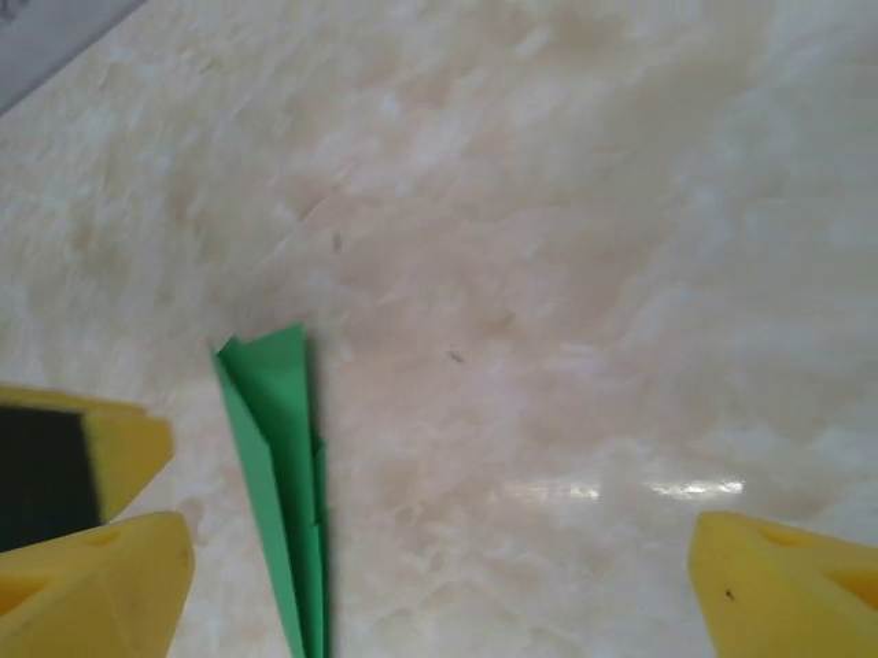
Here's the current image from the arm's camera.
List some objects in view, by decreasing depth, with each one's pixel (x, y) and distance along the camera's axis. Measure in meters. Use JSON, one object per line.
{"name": "green folded paper", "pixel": [264, 381], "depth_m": 0.282}
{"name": "yellow and black object", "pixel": [69, 464], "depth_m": 0.142}

